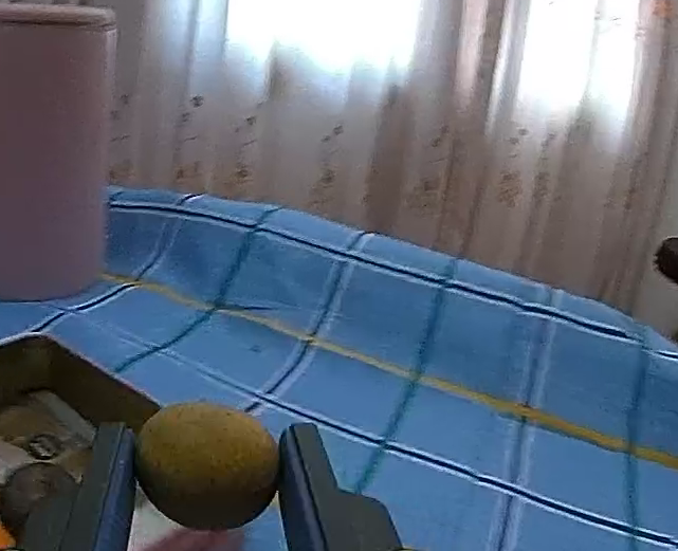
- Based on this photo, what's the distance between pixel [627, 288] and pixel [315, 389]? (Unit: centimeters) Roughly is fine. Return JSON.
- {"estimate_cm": 227}
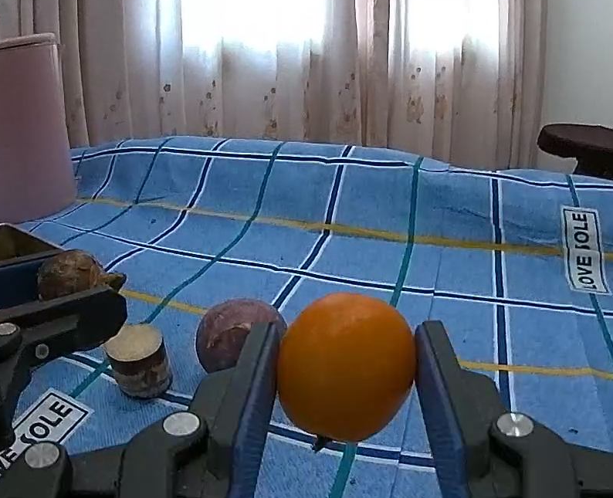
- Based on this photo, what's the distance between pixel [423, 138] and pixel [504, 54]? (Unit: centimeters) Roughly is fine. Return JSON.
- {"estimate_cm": 66}
